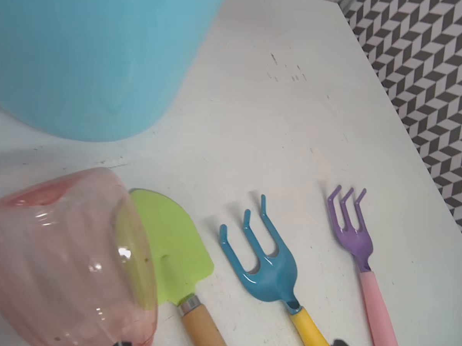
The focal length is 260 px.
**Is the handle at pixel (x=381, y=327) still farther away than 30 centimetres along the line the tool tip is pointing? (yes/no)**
No

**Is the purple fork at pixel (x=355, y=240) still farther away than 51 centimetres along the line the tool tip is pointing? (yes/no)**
No

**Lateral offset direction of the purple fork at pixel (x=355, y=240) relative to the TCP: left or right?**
From what I can see, right.

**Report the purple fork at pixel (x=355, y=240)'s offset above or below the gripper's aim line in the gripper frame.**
Go 4.7 inches down.

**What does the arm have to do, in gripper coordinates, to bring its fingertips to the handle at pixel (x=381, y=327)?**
You'd move 7.8 inches to the right, 7.0 inches down and 5.8 inches forward.

